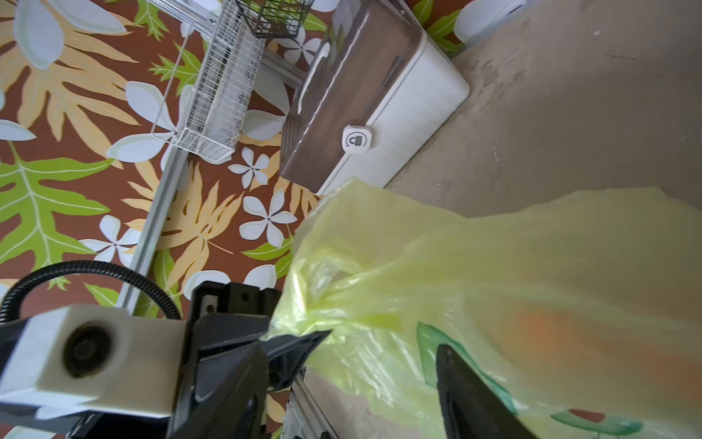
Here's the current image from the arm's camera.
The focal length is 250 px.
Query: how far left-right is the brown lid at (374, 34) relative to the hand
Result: 29 mm to the right.
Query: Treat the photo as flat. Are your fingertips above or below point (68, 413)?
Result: Above.
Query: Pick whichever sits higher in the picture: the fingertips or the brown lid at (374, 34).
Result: The brown lid at (374, 34).
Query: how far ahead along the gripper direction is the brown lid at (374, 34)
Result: 325 mm.
